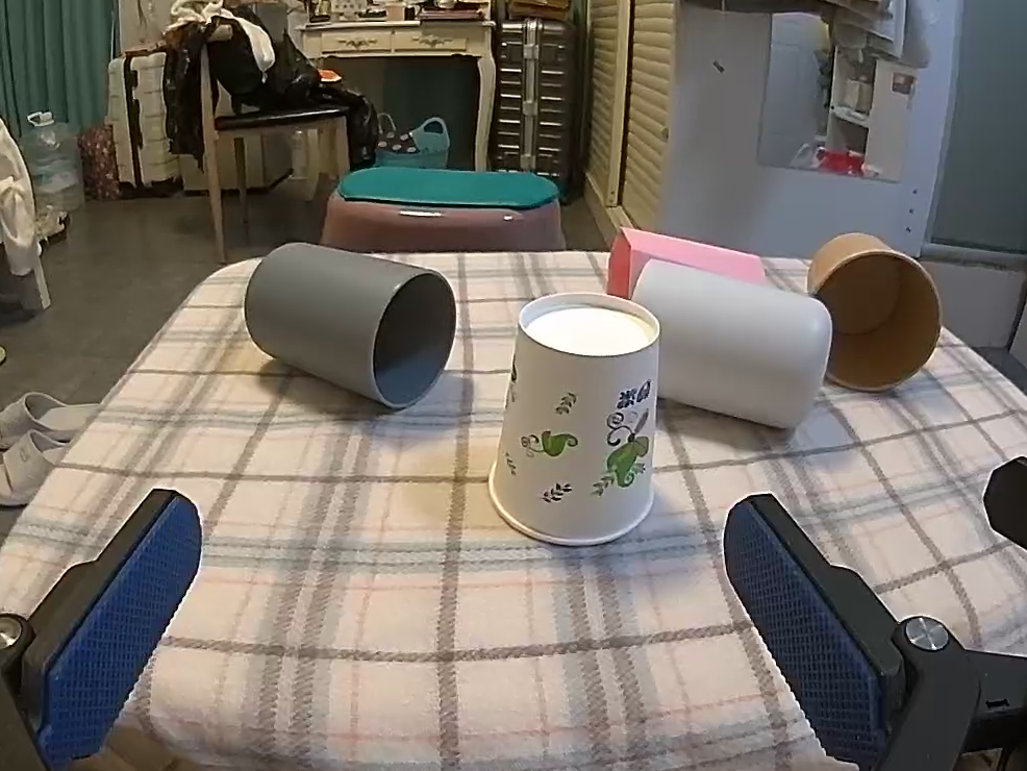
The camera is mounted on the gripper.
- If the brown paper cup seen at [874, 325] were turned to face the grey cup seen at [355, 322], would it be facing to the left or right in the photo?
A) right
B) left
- B) left
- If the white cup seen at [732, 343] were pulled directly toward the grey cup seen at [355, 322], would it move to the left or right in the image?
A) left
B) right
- A) left
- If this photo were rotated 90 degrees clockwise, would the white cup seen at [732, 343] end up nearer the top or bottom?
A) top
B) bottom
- B) bottom
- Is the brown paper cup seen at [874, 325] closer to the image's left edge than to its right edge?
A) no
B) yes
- A) no
